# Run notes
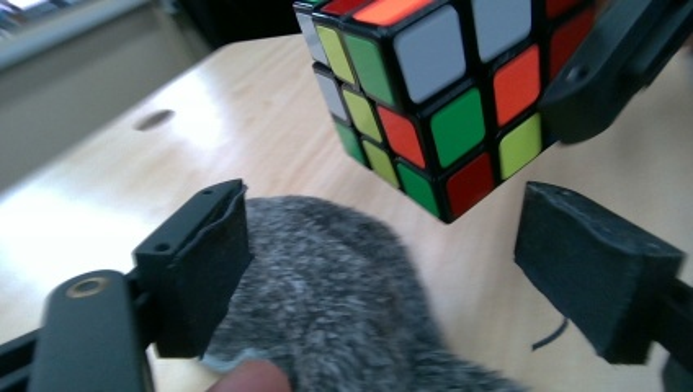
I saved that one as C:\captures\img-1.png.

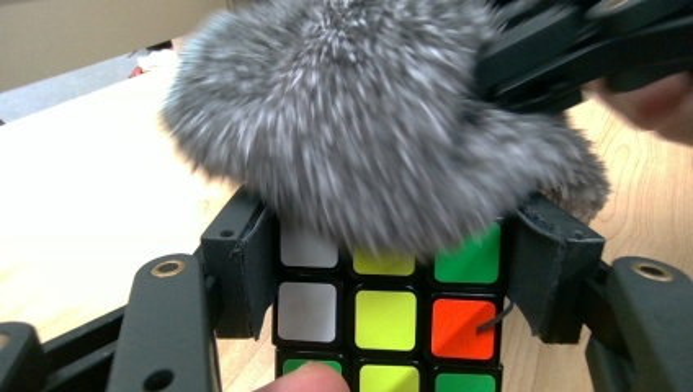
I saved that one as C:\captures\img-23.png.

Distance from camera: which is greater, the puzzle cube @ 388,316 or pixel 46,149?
pixel 46,149
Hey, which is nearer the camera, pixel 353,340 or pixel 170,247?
pixel 353,340
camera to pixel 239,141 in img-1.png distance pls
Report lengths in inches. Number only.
13.3
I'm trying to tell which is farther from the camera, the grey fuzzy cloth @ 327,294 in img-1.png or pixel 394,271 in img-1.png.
pixel 394,271 in img-1.png
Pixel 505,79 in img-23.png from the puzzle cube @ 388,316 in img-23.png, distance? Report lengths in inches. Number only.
2.6
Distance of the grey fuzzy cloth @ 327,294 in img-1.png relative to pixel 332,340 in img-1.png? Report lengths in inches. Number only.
0.6
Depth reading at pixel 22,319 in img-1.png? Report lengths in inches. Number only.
9.1
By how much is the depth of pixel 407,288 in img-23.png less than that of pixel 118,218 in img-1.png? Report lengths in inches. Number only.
8.1
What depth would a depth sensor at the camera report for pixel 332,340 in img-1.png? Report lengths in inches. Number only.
4.0
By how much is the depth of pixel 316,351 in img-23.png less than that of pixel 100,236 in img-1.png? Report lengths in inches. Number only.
7.4
